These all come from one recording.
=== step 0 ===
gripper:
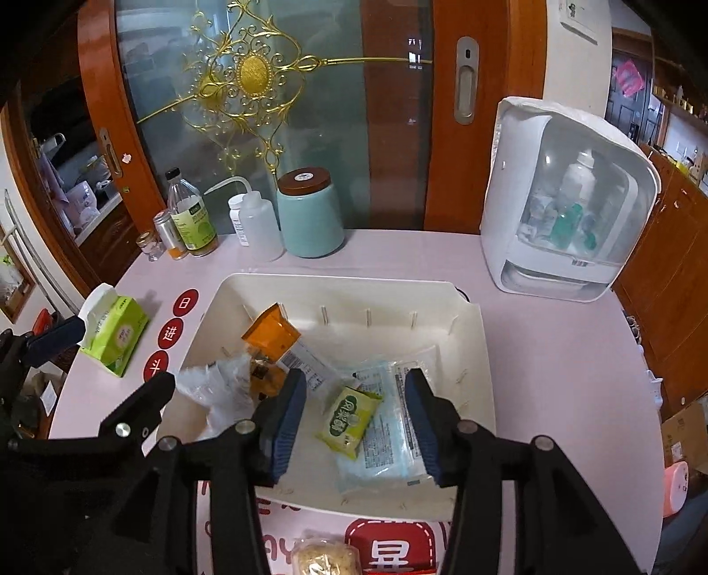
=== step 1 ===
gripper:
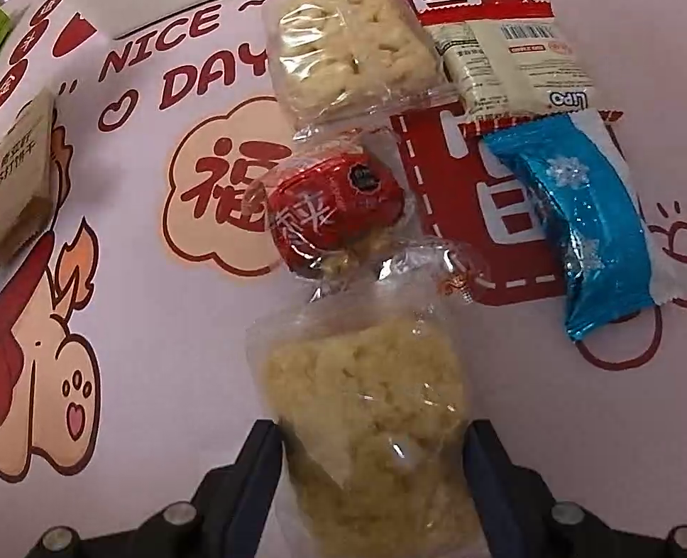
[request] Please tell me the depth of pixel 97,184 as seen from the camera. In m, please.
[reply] 0.204m
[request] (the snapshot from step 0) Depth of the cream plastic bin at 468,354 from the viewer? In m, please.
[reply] 0.283m
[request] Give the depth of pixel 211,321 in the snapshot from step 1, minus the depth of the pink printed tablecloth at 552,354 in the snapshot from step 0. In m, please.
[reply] -0.153m
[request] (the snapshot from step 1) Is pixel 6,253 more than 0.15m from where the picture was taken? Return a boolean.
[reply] true
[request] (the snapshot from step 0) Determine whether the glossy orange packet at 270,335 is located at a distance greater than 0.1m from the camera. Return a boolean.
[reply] true
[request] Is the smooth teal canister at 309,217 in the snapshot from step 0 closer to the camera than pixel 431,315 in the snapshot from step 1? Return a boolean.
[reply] false
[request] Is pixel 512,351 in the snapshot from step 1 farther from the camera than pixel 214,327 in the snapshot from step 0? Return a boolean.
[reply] false
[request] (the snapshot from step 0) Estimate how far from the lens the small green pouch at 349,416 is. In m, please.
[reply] 0.254m
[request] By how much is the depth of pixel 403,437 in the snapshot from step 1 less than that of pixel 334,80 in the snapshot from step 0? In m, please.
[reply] 0.224m
